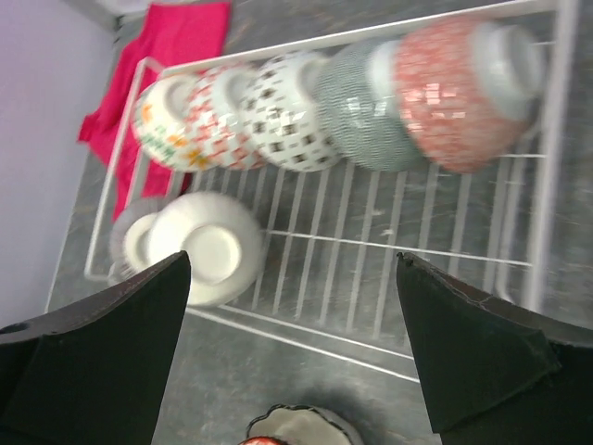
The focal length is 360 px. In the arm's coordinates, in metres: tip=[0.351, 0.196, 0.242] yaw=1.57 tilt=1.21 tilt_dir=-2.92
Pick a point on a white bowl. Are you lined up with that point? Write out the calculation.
White bowl: at (279, 107)
Going straight down, the gripper lands at: (416, 296)
Offset right in the picture ≈ -0.068 m
Offset up in the picture ≈ 0.149 m
Picture right, in the arm's axes = (cos(yaw), sin(yaw)) = (cos(1.57), sin(1.57)) = (0.001, 1.000)
Picture up, in the arm's axes = (-sin(yaw), cos(yaw)) = (-1.000, 0.001)
Move = offset right × picture right + offset up × picture up = -0.068 × (0.001, 1.000) + 0.149 × (-1.000, 0.001) = (-0.149, -0.068) m
Goal = tip + move = (0.351, 0.196) + (-0.149, -0.068) = (0.202, 0.128) m
Length of the move = √((-0.149)² + (-0.068)²) = 0.164 m
Lined up (within 0.02 m)? 0.164 ≥ 0.02, so no
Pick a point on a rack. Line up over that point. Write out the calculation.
Rack: at (336, 224)
Going straight down, the gripper lands at: (416, 296)
Offset right in the picture ≈ -0.078 m
Offset up in the picture ≈ 0.080 m
Picture right, in the arm's axes = (cos(yaw), sin(yaw)) = (cos(1.57), sin(1.57)) = (0.001, 1.000)
Picture up, in the arm's axes = (-sin(yaw), cos(yaw)) = (-1.000, 0.001)
Move = offset right × picture right + offset up × picture up = -0.078 × (0.001, 1.000) + 0.080 × (-1.000, 0.001) = (-0.080, -0.078) m
Goal = tip + move = (0.351, 0.196) + (-0.080, -0.078) = (0.271, 0.118) m
Length of the move = √((-0.080)² + (-0.078)²) = 0.112 m
Already lined up (within 0.02 m)? 0.112 ≥ 0.02, so no
